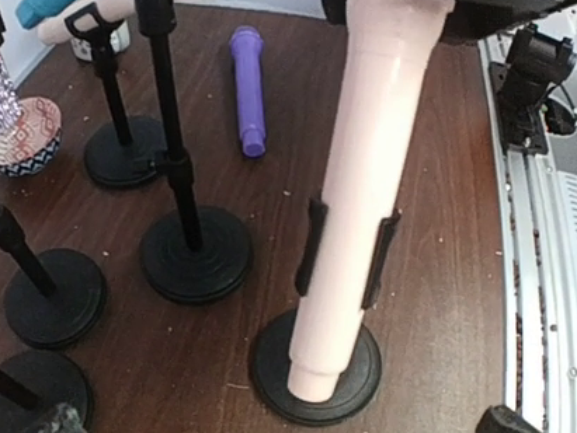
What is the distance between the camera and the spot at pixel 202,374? Close to 39.8 centimetres.
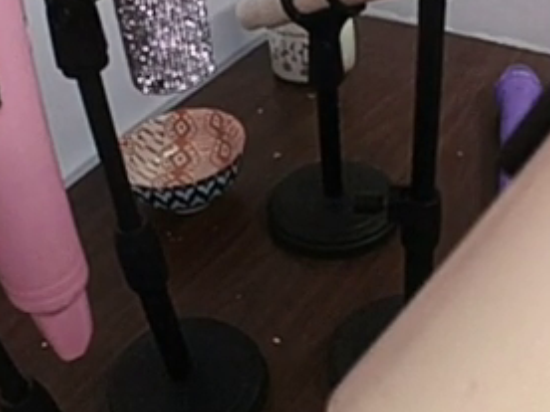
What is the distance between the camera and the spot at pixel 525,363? Close to 5.9 centimetres.
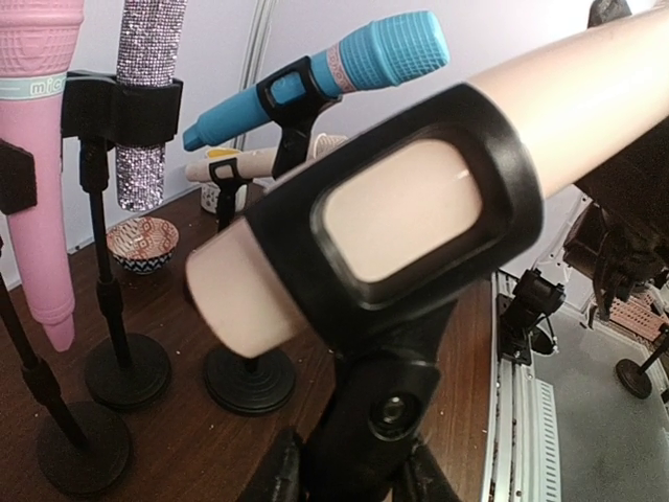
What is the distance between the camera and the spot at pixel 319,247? Close to 5.6 centimetres.
